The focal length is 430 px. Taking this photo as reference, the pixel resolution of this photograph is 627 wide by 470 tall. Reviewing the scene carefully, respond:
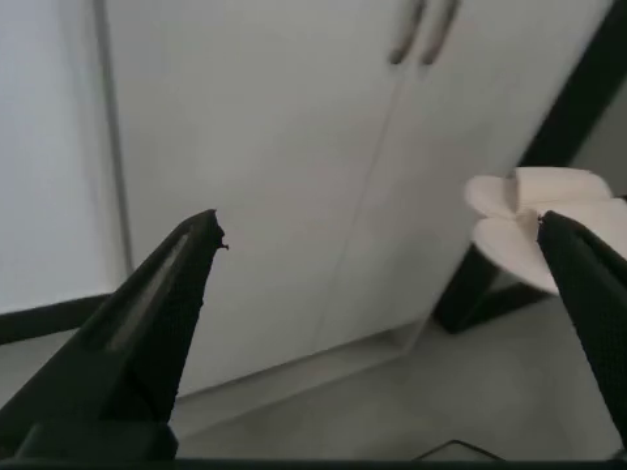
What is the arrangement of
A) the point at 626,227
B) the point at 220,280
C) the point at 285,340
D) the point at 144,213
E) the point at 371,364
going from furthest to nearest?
the point at 371,364
the point at 285,340
the point at 220,280
the point at 144,213
the point at 626,227

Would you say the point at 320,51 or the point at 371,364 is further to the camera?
the point at 371,364

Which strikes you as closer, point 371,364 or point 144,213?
point 144,213

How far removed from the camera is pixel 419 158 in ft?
1.342

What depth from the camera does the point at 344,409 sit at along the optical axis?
0.686 metres

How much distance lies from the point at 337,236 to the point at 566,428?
65.9cm

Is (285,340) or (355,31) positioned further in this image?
(285,340)

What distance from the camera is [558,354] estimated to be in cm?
85.5

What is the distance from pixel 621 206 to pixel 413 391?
1.868 ft

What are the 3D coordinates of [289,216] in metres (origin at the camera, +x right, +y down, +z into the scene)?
(-0.021, -0.017, 0.375)

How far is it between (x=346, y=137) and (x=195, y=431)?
487 mm

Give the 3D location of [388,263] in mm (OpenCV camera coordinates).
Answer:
(92, 34, 515)

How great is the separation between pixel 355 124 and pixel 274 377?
0.470m

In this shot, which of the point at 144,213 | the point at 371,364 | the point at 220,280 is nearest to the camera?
the point at 144,213

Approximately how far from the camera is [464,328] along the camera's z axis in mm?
825

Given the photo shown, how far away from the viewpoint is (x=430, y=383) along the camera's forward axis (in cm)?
75.3

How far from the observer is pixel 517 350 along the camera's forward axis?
83.7cm

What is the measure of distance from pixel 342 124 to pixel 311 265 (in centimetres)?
16.0

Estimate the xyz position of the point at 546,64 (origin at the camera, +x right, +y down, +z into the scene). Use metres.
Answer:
(0.237, -0.174, 0.413)

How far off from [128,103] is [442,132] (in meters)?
0.273

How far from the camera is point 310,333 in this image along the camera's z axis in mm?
551

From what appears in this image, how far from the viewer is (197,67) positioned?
256 millimetres

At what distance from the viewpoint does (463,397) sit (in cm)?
74.7
